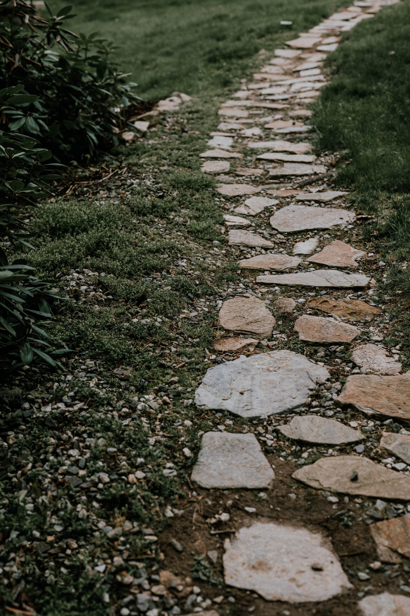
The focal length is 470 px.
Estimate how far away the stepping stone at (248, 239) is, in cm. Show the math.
Edges: (228, 239), (273, 244)
True span ≈ 37.6 cm
Span in pixels = √((273 − 228)² + (244 − 239)²) = 45 px
Depth = focal length × true span ÷ span in pixels = 470 × 37.6 ÷ 45 = 392.7 cm
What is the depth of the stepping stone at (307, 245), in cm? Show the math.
Edges: (292, 251), (319, 242)
True span ≈ 22.9 cm
Span in pixels = √((319 − 292)² + (251 − 242)²) = 28 px
Depth = focal length × true span ÷ span in pixels = 470 × 22.9 ÷ 28 = 384.4 cm
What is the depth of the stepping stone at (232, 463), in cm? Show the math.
Edges: (190, 475), (274, 475)
True span ≈ 37.2 cm
Span in pixels = 274 − 190 = 84 px
Depth = focal length × true span ÷ span in pixels = 470 × 37.2 ÷ 84 = 208.1 cm
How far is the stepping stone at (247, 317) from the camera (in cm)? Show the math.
Edges: (219, 319), (275, 320)
True span ≈ 36.1 cm
Span in pixels = √((275 − 219)² + (320 − 319)²) = 56 px
Depth = focal length × true span ÷ span in pixels = 470 × 36.1 ÷ 56 = 303.0 cm
